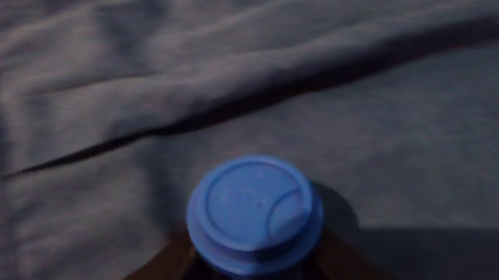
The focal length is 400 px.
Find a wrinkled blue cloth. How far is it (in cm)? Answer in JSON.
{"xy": [174, 71], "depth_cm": 16.7}
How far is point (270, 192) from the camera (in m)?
0.10
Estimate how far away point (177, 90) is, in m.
0.15
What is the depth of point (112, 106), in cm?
15.1
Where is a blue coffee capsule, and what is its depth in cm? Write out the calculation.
Pixel: (255, 209)
Endpoints: (207, 175), (302, 261)
Size in pixels = √((302 − 207)² + (261 − 175)²) = 128 px
Real size ≈ 3.2 cm
Distance = focal length × real size / size in pixels = 400 × 3.2 / 128 = 10.0 cm
